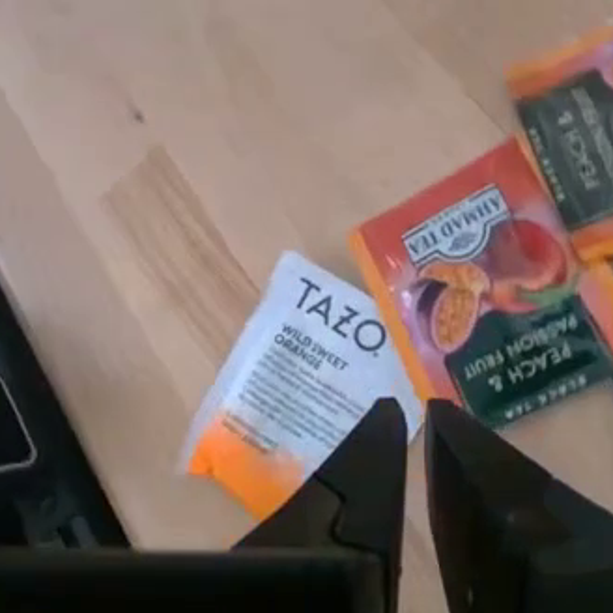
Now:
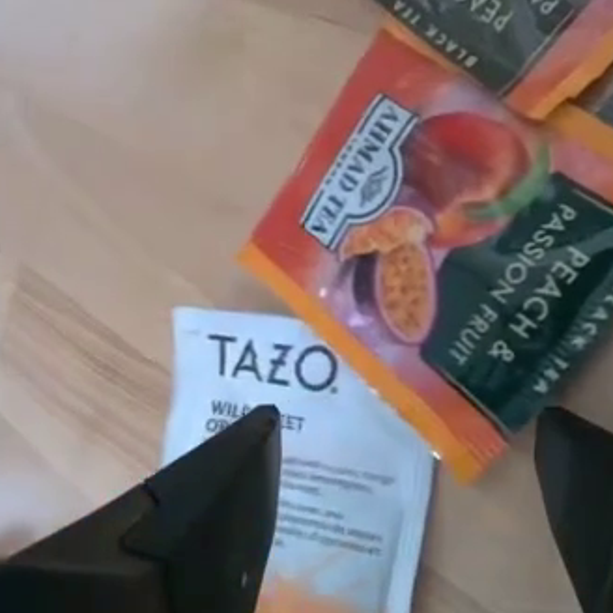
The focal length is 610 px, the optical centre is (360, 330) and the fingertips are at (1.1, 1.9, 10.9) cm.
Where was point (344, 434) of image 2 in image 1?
[370, 385]
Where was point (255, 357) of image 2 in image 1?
[328, 308]
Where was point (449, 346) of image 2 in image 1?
[465, 364]
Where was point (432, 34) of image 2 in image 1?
[545, 164]
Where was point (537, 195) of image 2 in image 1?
[560, 301]
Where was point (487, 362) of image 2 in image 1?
[484, 385]
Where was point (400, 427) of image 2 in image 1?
[412, 398]
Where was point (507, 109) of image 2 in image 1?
[568, 240]
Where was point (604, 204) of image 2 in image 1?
[595, 327]
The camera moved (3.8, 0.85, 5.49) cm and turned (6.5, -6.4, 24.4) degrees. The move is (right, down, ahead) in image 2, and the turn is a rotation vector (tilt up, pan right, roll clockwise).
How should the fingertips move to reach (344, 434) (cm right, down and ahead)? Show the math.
Match in image 1: (370, 385)
Lens distortion: small
Without the rotation = (370, 385) rotated by (-6.5, 6.4, -24.4) degrees = (475, 431)
Parallax in x = 475 − 344 = 131 px
Pixels from centre = 475 − 360 = 115 px
Depth = (focal length × move right − pixels from centre × move ahead) ÷ parallax = (610 × 3.8 − 115 × 5.49) ÷ 131 = (2318 − 631.35) ÷ 131 = 1686.65 ÷ 131 = 12.9 cm
Right of the camera = (x − centre x) × depth ÷ focal length = (344 − 360) × 12.9 ÷ 610 = -0.3 cm
Down from the camera = (y − centre y) × depth ÷ focal length = (434 − 330) × 12.9 ÷ 610 = 2.2 cm
From the fingertips = (right, down, depth) − fingertips = (-0.3, 2.2, 12.9) − (1.1, 1.9, 10.9) = (-1.4, 0.3, 2.0) cm
Between the fingers? no
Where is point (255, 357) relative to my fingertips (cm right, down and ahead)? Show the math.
Match in image 1: (328, 308)
Lens distortion: small
Without the rotation = (328, 308) rotated by (-6.5, 6.4, -24.4) degrees = (403, 376)
Parallax in x = 403 − 255 = 148 px
Pixels from centre = 403 − 360 = 43 px
Depth = (focal length × move right − pixels from centre × move ahead) ÷ parallax = (610 × 3.8 − 43 × 5.49) ÷ 148 = (2318 − 236.07) ÷ 148 = 2081.93 ÷ 148 = 14.1 cm
Right of the camera = (x − centre x) × depth ÷ focal length = (255 − 360) × 14.1 ÷ 610 = -2.4 cm
Down from the camera = (y − centre y) × depth ÷ focal length = (357 − 330) × 14.1 ÷ 610 = 0.6 cm
From the fingertips = (right, down, depth) − fingertips = (-2.4, 0.6, 14.1) − (1.1, 1.9, 10.9) = (-3.5, -1.3, 3.2) cm
Between the fingers? no
